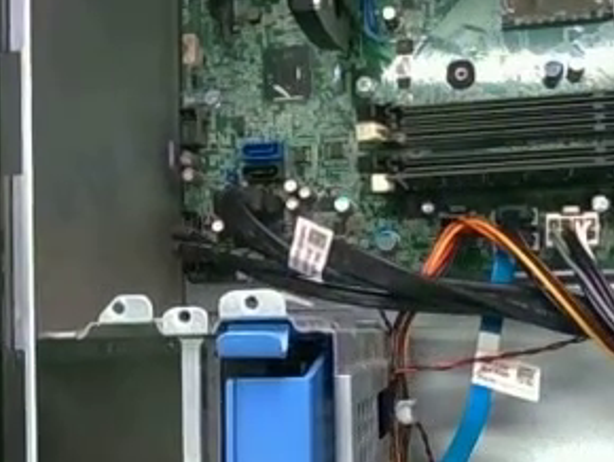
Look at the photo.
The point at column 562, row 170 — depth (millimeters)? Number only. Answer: 307
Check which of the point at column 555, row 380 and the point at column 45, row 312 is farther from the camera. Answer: point at column 555, row 380
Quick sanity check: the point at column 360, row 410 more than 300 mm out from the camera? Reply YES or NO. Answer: NO
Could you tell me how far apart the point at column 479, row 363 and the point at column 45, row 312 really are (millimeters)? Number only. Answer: 146
